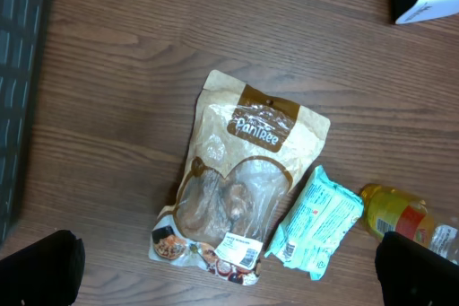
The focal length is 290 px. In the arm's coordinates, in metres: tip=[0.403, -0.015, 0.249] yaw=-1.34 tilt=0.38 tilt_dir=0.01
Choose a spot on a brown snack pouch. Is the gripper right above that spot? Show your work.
Brown snack pouch: pixel (259, 135)
Going straight down, the gripper lands at: (200, 158)
Offset right in the image: about 0.068 m
Offset up in the image: about 0.026 m
Image right, in the arm's axes = (cos(yaw), sin(yaw)) = (cos(-1.34), sin(-1.34)) = (0.229, -0.973)
Image up, in the arm's axes = (-sin(yaw), cos(yaw)) = (0.973, 0.229)
Move = offset right * image right + offset up * image up = 0.068 * (0.229, -0.973) + 0.026 * (0.973, 0.229) = (0.041, -0.060) m
Target = tip + move = (0.403, -0.015) + (0.041, -0.060) = (0.444, -0.075) m
Distance to move = sqrt(0.041^2 + (-0.060)^2) = 0.073 m
Lined up (within 0.02 m)? 0.073 >= 0.02, so no
